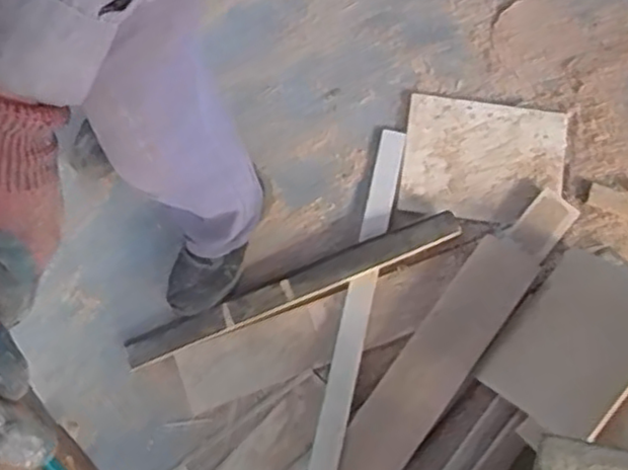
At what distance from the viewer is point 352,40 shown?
1.356m

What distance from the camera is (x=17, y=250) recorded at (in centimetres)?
36.0

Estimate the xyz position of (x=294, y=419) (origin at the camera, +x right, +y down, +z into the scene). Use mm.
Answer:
(-34, 315, 1190)

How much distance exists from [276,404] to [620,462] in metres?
0.573

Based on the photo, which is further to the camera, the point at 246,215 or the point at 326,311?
the point at 326,311

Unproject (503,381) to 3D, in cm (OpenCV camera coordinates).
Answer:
(31.6, 24.3, 115.6)

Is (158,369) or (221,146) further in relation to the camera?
(158,369)

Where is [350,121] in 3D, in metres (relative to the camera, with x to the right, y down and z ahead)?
(0.070, -0.215, 1.315)

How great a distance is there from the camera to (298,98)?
4.343ft

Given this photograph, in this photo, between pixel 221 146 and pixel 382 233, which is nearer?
pixel 221 146

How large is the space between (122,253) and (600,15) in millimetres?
1018

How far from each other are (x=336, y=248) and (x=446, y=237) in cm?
19.4

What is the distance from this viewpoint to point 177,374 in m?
1.224

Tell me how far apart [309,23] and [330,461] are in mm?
814

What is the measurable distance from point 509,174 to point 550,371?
36.2cm

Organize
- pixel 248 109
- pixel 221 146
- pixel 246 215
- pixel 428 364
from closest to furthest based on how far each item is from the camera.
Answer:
pixel 221 146, pixel 246 215, pixel 428 364, pixel 248 109

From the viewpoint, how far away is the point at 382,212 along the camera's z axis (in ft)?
4.139

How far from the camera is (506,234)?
1239 millimetres

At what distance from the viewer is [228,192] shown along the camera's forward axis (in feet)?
3.094

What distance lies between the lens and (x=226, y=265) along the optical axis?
1215 millimetres

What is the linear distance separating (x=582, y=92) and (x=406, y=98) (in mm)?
332

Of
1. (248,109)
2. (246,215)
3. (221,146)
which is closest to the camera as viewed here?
(221,146)

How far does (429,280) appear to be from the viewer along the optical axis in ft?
4.059
